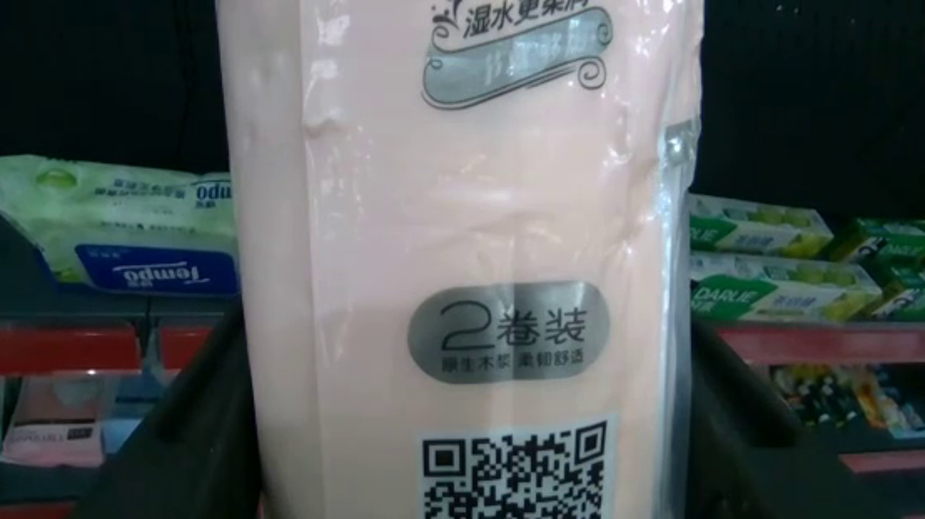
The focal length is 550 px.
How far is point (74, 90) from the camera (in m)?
0.530
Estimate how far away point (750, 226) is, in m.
0.534
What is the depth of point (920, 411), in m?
0.986
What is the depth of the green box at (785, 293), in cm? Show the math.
Real size ≈ 6.0 cm
Edges: (784, 321), (787, 259)
Apparent size = √((787 - 784)² + (321 - 259)²) = 62 px
Distance from the camera = focal length × real size / apparent size = 550 × 6.0 / 62 = 53.2 cm
